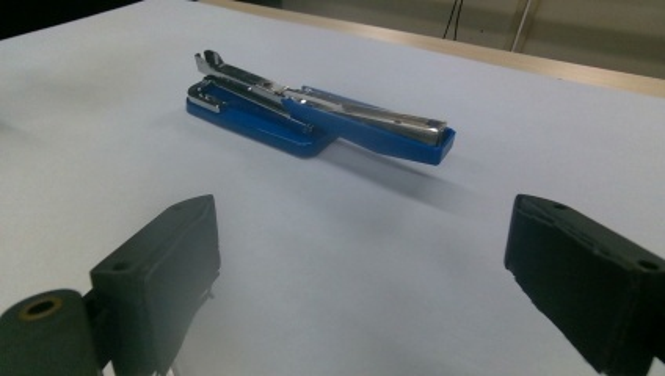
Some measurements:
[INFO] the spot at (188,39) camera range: 0.41 m
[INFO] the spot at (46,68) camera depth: 0.36 m
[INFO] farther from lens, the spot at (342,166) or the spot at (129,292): the spot at (342,166)
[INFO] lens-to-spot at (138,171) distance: 0.23 m
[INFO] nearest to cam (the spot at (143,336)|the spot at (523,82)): the spot at (143,336)
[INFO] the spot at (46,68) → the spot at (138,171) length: 0.24 m
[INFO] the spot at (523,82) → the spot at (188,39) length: 0.37 m
